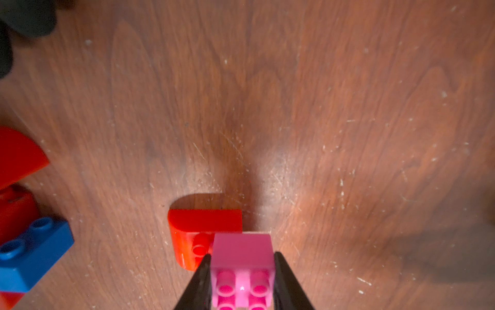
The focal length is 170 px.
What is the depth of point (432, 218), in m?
0.127
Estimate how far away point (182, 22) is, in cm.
7.7
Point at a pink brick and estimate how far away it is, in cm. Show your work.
Position in the image: (243, 263)
Opposite edges: (211, 271), (274, 271)
Size in the image = 274 - 211 = 63 px
True size ≈ 2.9 cm
Depth = focal length × true size / size in the image = 170 × 2.9 / 63 = 7.8 cm
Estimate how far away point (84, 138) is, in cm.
9.7
